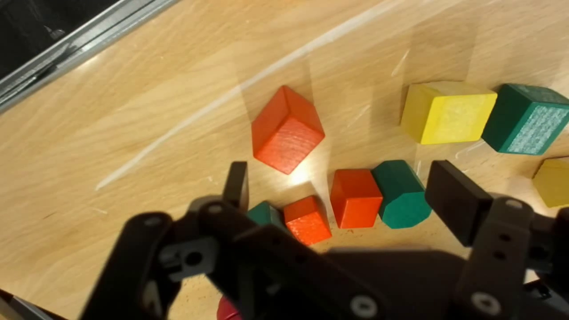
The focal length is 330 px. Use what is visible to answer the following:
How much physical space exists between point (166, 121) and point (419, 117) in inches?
6.27

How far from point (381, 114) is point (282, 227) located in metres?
0.114

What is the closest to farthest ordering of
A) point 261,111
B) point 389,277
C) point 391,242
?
point 389,277
point 261,111
point 391,242

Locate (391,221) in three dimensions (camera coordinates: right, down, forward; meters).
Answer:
(0.078, 0.044, 0.240)

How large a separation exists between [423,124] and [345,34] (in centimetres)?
7.1

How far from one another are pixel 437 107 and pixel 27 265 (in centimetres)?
34.5

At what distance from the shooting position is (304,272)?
76mm

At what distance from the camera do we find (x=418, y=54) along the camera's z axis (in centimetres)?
20.1

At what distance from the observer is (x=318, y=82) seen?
0.675ft

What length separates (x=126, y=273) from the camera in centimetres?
8.2

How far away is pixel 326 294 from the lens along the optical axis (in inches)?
2.72

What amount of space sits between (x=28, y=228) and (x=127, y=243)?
0.228 meters

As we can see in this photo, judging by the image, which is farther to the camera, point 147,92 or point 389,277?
point 147,92

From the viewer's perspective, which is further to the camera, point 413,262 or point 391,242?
point 391,242

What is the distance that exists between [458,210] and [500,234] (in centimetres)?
4.4

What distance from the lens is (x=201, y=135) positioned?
0.220 meters

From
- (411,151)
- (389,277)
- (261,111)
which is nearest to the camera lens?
(389,277)

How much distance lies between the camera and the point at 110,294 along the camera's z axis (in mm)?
76

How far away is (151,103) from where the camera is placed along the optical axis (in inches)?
7.97

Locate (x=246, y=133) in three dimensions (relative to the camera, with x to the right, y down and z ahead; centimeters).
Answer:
(-2.7, -1.9, 22.3)

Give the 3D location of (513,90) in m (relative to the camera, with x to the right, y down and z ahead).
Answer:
(0.149, -0.047, 0.213)

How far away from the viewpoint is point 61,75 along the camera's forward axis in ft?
0.613

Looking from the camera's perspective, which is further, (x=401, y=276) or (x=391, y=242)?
(x=391, y=242)
